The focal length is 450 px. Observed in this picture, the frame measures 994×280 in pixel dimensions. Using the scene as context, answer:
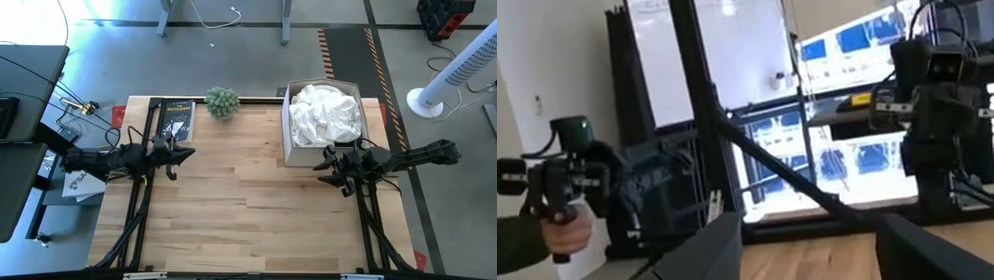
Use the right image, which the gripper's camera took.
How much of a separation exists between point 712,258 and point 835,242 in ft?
2.20

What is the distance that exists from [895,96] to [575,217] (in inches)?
19.58

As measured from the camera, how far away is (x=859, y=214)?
0.74 metres

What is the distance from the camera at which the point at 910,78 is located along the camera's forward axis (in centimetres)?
58.3

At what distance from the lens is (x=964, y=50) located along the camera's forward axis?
55.4cm

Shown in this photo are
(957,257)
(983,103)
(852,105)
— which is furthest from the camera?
(852,105)

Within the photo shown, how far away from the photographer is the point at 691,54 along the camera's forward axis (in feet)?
2.50

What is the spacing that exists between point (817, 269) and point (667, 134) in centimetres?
227.5

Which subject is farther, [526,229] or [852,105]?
[852,105]

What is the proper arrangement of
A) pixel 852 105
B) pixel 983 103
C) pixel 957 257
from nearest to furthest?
1. pixel 957 257
2. pixel 983 103
3. pixel 852 105

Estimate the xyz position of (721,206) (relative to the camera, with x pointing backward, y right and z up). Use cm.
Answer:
(-79.1, -4.1, -11.7)

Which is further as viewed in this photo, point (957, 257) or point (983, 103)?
point (983, 103)

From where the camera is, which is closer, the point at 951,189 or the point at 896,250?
the point at 896,250

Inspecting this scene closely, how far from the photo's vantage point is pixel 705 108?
2.524ft

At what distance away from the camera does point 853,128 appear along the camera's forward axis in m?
1.10

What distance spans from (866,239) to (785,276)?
0.510ft

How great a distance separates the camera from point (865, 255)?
641mm

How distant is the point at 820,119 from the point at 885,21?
2357mm

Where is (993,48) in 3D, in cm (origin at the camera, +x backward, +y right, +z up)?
(-99.4, 56.5, 20.8)

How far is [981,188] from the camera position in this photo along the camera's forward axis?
707mm

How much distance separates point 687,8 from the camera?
2.489ft

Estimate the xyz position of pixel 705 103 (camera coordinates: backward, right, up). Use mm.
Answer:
(-768, -68, 62)

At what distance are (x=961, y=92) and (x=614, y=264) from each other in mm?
698
